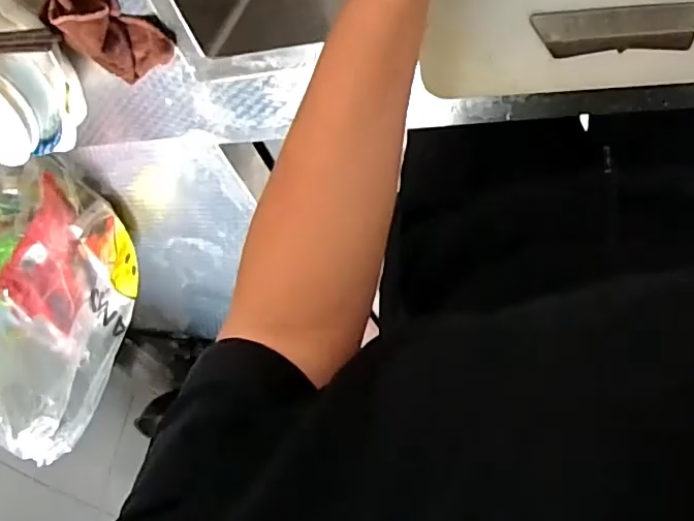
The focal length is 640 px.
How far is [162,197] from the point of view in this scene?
0.75 metres

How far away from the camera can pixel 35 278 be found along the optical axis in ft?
2.26

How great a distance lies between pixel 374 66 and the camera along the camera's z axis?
356 mm

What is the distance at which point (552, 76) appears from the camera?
0.42m

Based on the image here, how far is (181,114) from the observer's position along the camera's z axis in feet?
2.00

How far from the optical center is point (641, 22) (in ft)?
1.25

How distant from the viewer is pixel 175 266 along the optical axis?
2.934 ft

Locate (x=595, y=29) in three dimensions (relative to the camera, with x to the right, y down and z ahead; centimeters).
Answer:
(16.9, -15.9, 39.6)

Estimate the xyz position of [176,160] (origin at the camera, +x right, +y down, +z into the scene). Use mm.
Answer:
(-189, -101, 675)

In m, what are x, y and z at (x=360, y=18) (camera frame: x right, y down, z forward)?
(0.005, -0.137, 0.348)

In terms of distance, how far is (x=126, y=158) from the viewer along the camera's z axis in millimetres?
714

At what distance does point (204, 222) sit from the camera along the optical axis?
0.77 meters
